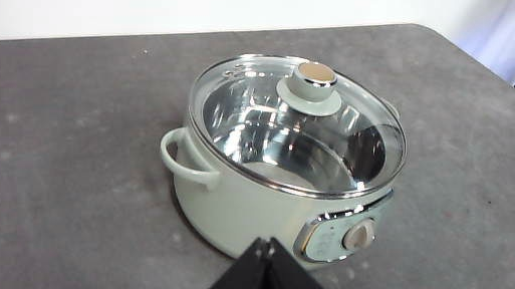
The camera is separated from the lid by 571 millimetres.
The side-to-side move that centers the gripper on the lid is 5 millimetres left.
